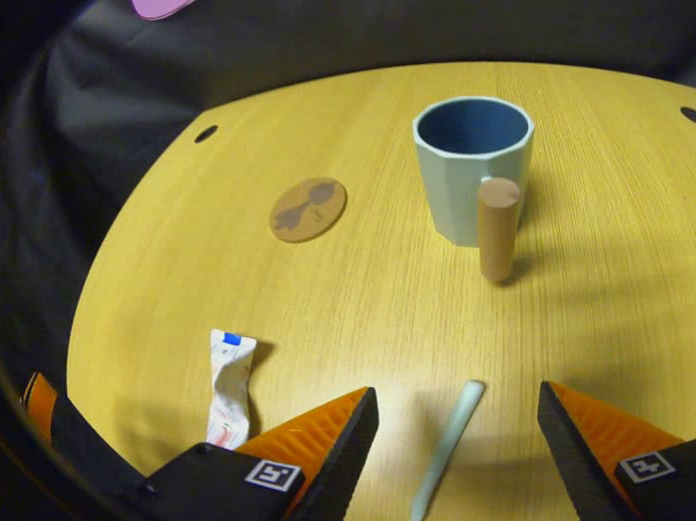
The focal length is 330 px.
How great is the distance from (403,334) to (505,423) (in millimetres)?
98

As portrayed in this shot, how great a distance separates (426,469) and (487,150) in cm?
26.4

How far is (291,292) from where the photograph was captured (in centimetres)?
27.6

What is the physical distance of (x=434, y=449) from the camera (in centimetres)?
16.7

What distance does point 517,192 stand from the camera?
0.136 m

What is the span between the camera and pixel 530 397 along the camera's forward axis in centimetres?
16.1

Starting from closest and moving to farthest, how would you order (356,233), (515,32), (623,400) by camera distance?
(623,400)
(356,233)
(515,32)

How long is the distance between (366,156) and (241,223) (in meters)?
0.162

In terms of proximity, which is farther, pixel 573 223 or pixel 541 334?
pixel 573 223

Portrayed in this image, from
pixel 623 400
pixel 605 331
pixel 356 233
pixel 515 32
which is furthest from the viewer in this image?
pixel 515 32

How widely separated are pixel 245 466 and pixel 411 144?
0.347 meters

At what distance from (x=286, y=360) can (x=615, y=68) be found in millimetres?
668

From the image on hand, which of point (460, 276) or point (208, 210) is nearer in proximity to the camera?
point (460, 276)

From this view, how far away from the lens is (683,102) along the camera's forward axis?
0.223 m

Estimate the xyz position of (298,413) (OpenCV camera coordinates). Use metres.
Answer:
(-0.045, 0.126, 0.215)

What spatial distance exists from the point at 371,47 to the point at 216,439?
62.9cm

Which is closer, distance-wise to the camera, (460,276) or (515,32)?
(460,276)

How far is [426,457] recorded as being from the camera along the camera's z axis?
16.6cm

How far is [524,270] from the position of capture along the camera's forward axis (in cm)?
20.7

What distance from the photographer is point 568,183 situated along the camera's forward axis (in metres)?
0.230

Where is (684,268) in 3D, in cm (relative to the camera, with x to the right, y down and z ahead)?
(25.3, 0.8, 14.6)

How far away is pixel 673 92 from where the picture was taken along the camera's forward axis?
0.240 meters

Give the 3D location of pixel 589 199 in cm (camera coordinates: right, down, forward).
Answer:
(20.0, -6.2, 21.3)
